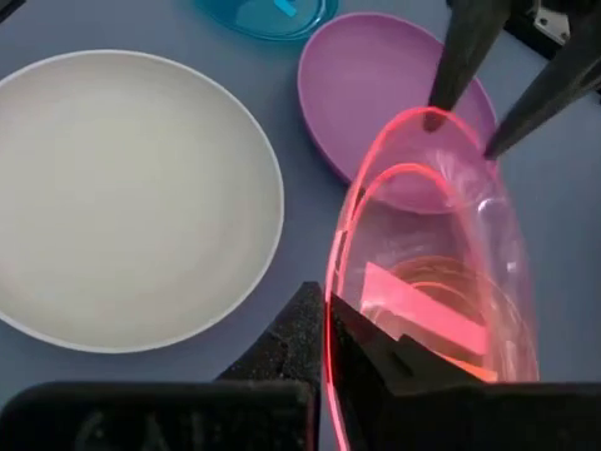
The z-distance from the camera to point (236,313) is 25.8 cm.
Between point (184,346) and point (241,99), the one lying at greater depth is point (241,99).
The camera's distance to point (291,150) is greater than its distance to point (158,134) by 4.4 cm.
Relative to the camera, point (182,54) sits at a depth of 30.9 cm.
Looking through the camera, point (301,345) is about 7.1 cm away.
